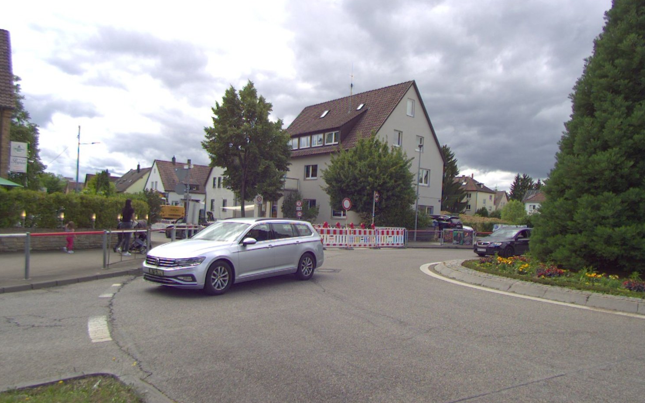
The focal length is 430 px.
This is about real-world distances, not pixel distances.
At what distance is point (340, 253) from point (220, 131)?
765 inches

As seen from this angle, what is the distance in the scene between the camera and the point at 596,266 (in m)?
11.9

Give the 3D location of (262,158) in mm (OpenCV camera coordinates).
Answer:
(-4599, -3131, 32536)

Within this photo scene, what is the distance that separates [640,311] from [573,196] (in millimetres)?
4502

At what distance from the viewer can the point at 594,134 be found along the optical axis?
1172 centimetres

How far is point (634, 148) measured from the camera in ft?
37.0

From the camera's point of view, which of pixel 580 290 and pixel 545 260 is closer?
pixel 580 290

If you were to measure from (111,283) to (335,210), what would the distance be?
28198 millimetres

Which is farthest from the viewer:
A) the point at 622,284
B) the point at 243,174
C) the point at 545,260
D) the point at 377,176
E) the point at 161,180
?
the point at 161,180

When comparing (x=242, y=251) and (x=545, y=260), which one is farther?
(x=545, y=260)

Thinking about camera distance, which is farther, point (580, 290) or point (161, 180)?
point (161, 180)

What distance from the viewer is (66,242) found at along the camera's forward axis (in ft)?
42.2

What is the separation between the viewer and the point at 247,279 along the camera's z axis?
31.8ft

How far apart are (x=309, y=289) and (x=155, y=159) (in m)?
65.9

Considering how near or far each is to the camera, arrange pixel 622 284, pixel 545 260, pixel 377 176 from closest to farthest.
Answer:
pixel 622 284 → pixel 545 260 → pixel 377 176

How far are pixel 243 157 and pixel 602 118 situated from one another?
87.8ft

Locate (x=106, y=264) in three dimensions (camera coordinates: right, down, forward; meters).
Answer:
(-5.44, 1.51, 10.48)

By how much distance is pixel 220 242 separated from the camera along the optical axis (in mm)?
8507

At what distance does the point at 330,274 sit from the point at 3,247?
31.6ft

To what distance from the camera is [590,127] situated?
1155 cm

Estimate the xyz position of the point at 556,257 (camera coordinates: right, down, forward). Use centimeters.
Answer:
(630, 148, 1189)

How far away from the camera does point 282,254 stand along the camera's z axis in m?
9.83

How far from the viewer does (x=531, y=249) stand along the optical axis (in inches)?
508
